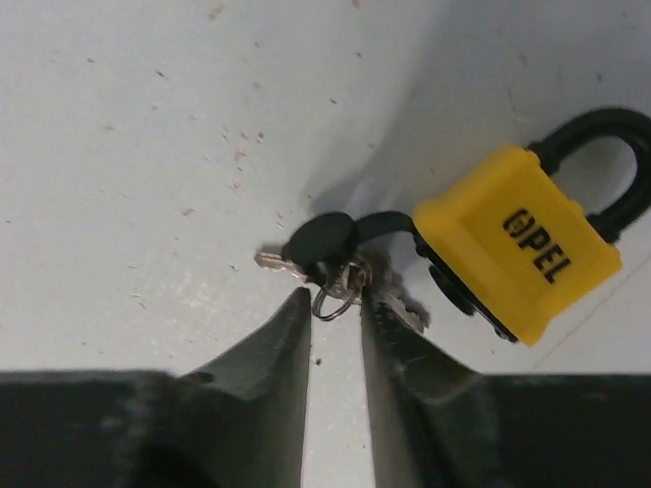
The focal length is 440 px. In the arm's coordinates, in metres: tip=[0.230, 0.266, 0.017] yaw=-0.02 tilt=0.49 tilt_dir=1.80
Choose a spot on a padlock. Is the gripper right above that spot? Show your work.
Padlock: pixel (521, 253)
Going straight down, the gripper lands at: (335, 296)
Gap right in the picture ≈ 0.050 m
Gap up in the picture ≈ 0.029 m
Picture right, in the arm's axes = (cos(yaw), sin(yaw)) = (cos(-0.02), sin(-0.02)) = (1.000, -0.020)
Picture up, in the arm's axes = (-sin(yaw), cos(yaw)) = (0.020, 1.000)
Move = gap right × picture right + gap up × picture up = 0.050 × (1.000, -0.020) + 0.029 × (0.020, 1.000) = (0.051, 0.028) m
New position = tip + move = (0.230, 0.266) + (0.051, 0.028) = (0.281, 0.294) m
Length of the move = √(0.051² + 0.028²) = 0.058 m
Lined up (within 0.02 m)? 0.058 ≥ 0.02, so no
